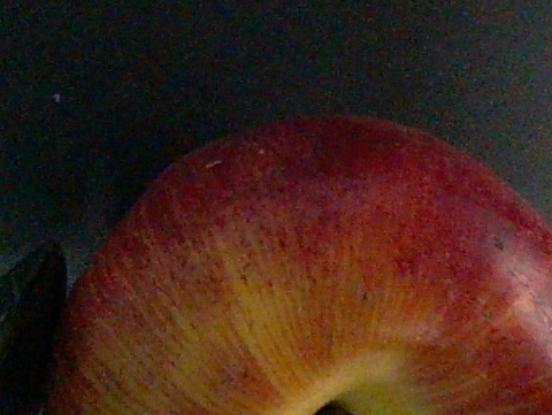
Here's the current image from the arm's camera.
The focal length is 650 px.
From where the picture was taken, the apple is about 7.2 cm away.
